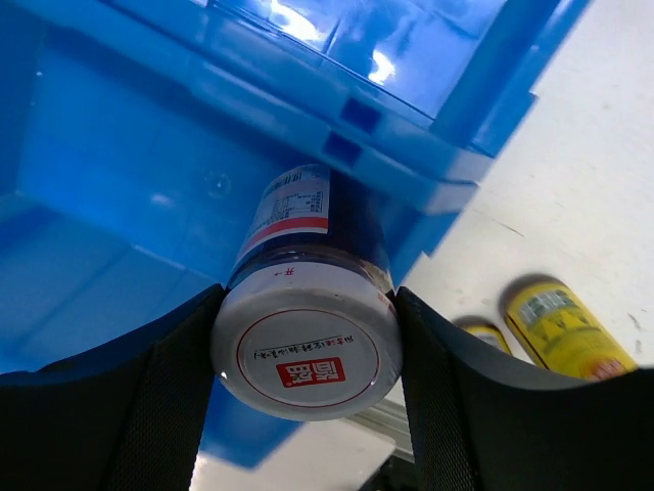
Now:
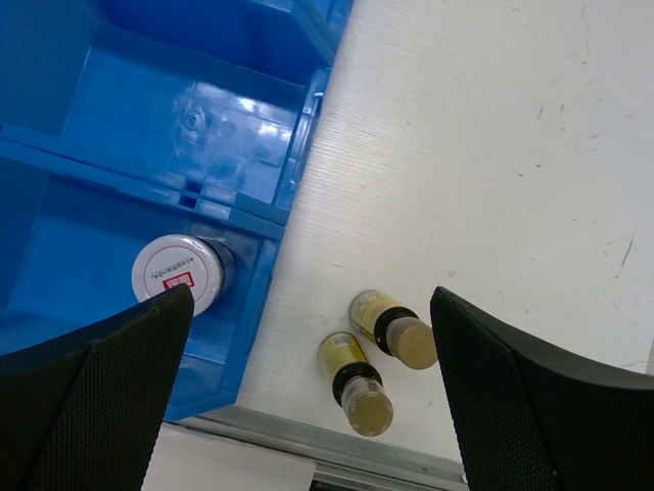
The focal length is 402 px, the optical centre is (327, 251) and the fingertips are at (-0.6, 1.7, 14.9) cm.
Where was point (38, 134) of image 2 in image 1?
out of view
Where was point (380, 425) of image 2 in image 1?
out of view
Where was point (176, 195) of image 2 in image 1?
[321, 131]
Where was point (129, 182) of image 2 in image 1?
[220, 79]
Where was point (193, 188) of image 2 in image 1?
[360, 117]
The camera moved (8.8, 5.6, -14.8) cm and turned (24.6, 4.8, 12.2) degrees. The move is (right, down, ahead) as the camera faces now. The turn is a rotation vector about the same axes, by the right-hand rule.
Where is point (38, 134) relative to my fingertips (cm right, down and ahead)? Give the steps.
In image 1: out of view, so can't triangulate
Depth ≈ 26.1 cm
Right of the camera ≈ -19.1 cm
Down from the camera ≈ -7.7 cm
Offset = (right, down, depth) − fingertips = (-19.1, -7.7, 26.1) − (-0.6, 1.7, 14.9) = (-18.5, -9.4, 11.2) cm
Is that point where the fingertips would close? no
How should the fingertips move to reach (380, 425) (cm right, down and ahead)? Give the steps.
In image 1: out of view, so can't triangulate
Depth ≈ 23.9 cm
Right of the camera = (x − centre x) × depth / focal length = (380 − 327) × 23.9 / 402 = 3.2 cm
Down from the camera = (y − centre y) × depth / focal length = (425 − 251) × 23.9 / 402 = 10.3 cm
Offset = (right, down, depth) − fingertips = (3.2, 10.3, 23.9) − (-0.6, 1.7, 14.9) = (3.8, 8.6, 9.0) cm
Is that point where the fingertips would close? no
